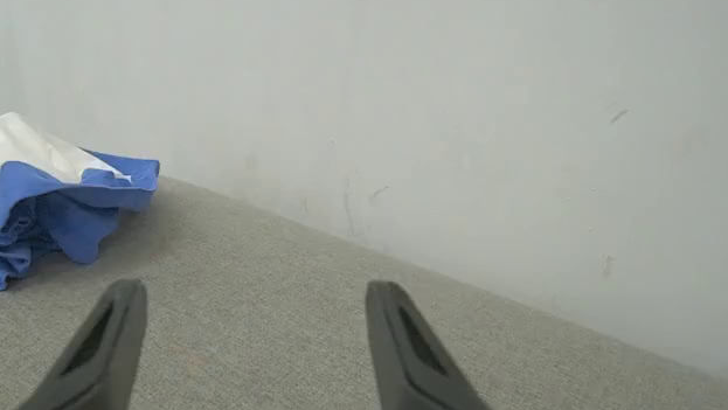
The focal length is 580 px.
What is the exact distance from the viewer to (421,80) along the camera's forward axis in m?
0.570

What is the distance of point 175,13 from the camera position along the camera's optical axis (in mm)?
707

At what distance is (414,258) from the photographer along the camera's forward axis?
631mm

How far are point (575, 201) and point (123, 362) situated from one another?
49.5cm

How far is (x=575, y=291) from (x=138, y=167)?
424 mm

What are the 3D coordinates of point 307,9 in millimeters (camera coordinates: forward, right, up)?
(611, -60, 199)

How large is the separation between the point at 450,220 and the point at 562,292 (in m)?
0.122

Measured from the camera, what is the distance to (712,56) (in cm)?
45.4

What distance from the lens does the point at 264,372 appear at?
1.009 ft

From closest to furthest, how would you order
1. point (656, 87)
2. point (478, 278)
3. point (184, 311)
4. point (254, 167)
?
point (184, 311) < point (656, 87) < point (478, 278) < point (254, 167)

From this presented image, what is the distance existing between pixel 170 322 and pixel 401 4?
36.7 centimetres

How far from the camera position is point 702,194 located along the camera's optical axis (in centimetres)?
48.1

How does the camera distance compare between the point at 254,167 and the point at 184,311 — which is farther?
the point at 254,167

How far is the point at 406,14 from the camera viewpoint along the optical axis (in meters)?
0.559

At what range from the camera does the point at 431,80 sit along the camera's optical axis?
565mm

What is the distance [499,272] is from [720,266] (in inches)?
6.83

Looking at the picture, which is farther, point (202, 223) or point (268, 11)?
point (268, 11)

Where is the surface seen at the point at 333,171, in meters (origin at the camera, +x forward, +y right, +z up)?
(0.654, -0.036, 0.038)

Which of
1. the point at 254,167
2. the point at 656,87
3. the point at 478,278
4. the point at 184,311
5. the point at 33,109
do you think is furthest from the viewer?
the point at 33,109

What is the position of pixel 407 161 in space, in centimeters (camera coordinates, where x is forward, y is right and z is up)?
(60.4, 4.1, 4.3)

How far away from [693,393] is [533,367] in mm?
88

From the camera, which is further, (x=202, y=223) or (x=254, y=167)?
(x=254, y=167)

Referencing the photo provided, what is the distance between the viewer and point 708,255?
0.490m
